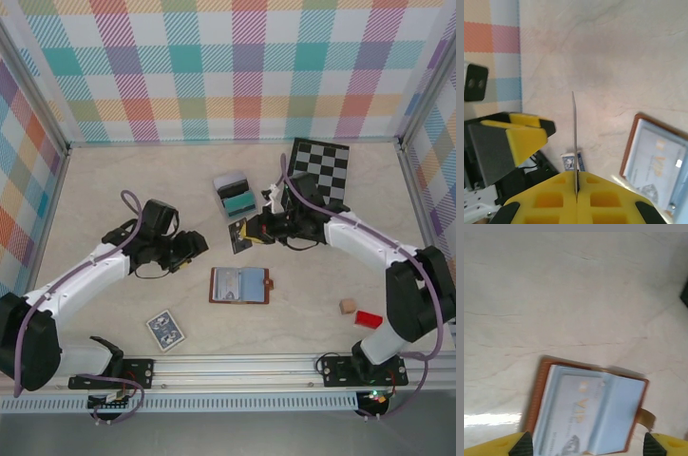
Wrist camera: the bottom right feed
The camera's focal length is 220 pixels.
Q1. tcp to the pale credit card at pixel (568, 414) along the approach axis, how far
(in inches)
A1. 4.0 inches.

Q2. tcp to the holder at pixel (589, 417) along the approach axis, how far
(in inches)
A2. 4.5 inches.

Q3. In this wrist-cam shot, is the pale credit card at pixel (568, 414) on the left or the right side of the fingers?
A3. Left.

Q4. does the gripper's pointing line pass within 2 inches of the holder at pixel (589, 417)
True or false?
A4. False.

